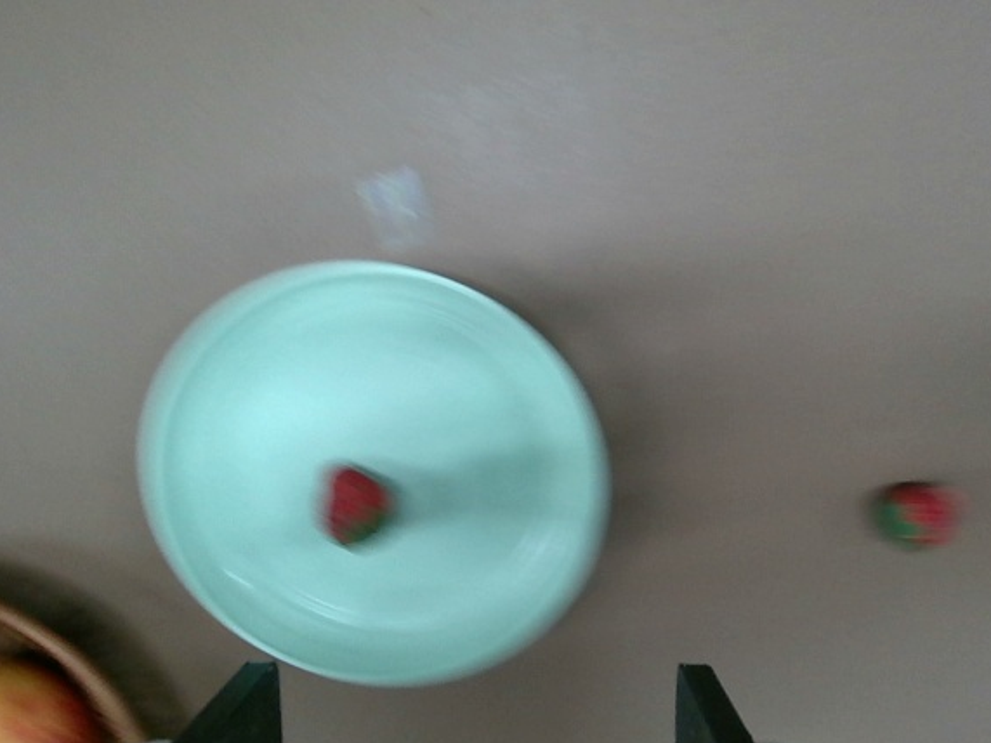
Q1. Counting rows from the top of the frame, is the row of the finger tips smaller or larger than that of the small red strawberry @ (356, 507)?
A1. The row number is larger for the finger tips.

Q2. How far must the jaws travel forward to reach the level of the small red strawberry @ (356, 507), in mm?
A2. Around 137 mm to go.

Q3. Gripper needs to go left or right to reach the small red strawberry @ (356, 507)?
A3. Left!

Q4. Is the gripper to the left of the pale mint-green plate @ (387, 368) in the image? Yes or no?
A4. No.

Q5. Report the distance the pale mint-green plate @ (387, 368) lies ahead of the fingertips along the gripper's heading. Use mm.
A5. Close to 141 mm.

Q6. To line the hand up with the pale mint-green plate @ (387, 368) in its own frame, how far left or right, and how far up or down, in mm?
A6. You'd move 50 mm to the left and 75 mm up.

